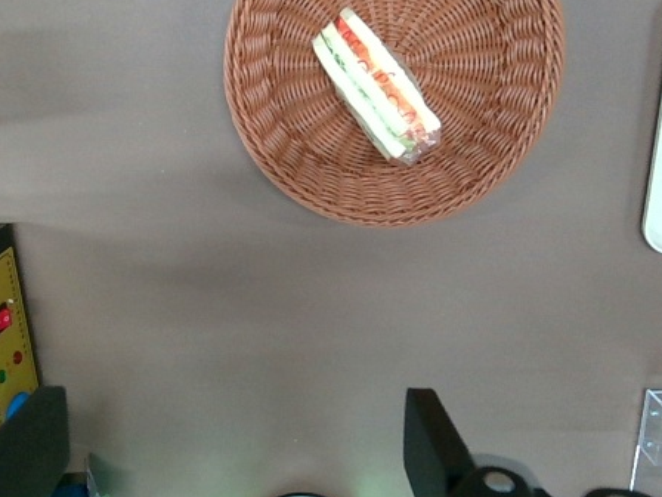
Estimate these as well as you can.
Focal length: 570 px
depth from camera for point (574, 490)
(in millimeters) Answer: 738 millimeters
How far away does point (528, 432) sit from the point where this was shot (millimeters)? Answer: 704 millimeters
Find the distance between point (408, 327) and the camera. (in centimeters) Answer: 64.9 centimeters
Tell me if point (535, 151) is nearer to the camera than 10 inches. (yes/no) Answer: no
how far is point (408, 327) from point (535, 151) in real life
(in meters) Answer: 0.228 meters
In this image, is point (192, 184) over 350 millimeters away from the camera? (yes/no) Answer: yes
